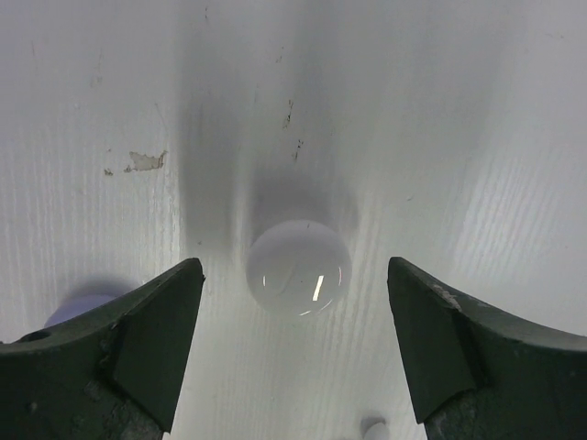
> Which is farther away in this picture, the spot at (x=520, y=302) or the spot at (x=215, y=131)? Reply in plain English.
The farther one is the spot at (x=520, y=302).
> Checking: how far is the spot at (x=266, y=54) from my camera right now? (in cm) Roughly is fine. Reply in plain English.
It's 15 cm away.
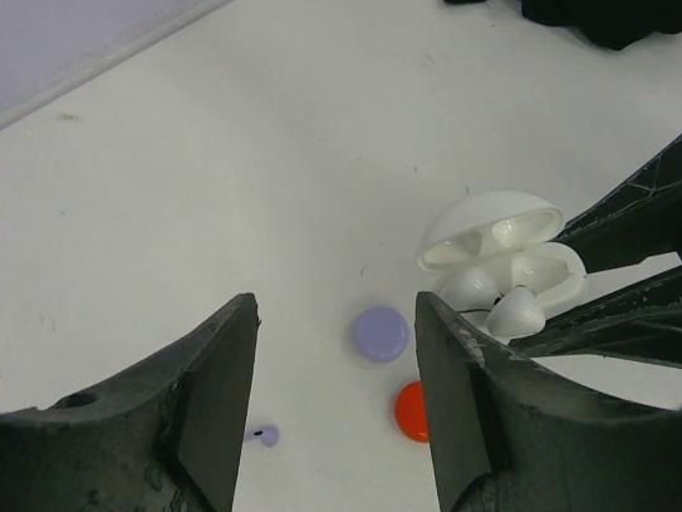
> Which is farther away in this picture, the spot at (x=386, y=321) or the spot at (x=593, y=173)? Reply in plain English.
The farther one is the spot at (x=593, y=173).
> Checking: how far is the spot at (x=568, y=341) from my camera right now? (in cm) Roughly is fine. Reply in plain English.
It's 16 cm away.
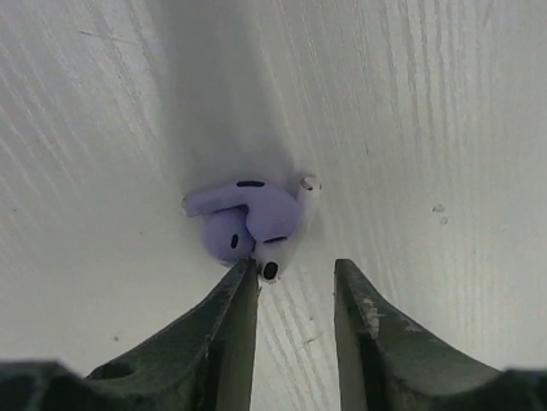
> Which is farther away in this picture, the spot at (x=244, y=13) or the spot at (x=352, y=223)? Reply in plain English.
The farther one is the spot at (x=352, y=223).
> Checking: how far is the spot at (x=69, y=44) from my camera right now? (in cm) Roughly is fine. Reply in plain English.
It's 12 cm away.
